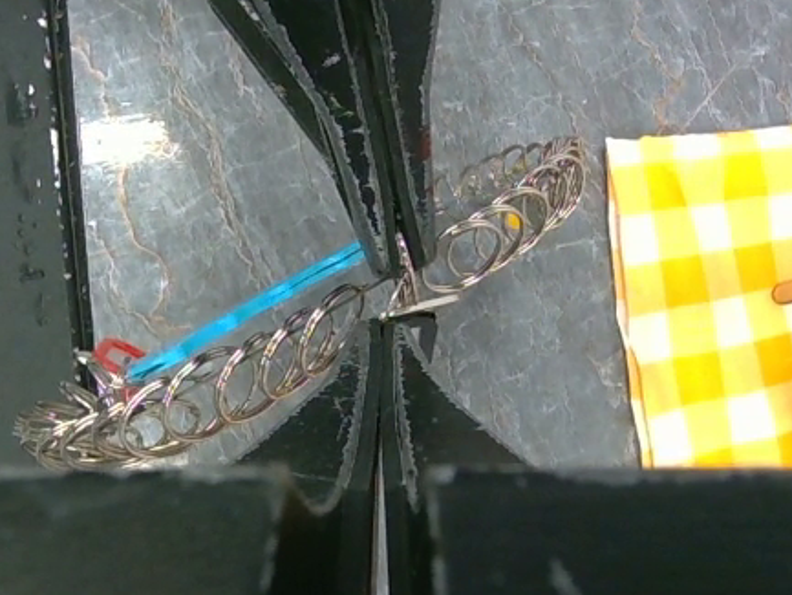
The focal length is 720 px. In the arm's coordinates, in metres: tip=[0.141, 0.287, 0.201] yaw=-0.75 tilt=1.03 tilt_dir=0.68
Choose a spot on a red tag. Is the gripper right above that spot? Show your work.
Red tag: pixel (112, 350)
Spot straight below the gripper: (290, 346)
Offset right in the image ≈ -0.076 m
Offset up in the image ≈ -0.002 m
Image right, in the arm's axes = (cos(yaw), sin(yaw)) = (cos(-0.75), sin(-0.75)) = (0.732, -0.682)
Image up, in the arm's axes = (-sin(yaw), cos(yaw)) = (0.682, 0.732)
Move = offset right × image right + offset up × image up = -0.076 × (0.732, -0.682) + (-0.002) × (0.682, 0.732) = (-0.057, 0.050) m
New position = tip + move = (0.141, 0.287) + (-0.057, 0.050) = (0.084, 0.337) m
Distance to move = √((-0.057)² + 0.050²) = 0.076 m
Lined up (within 0.02 m)? 0.076 ≥ 0.02, so no
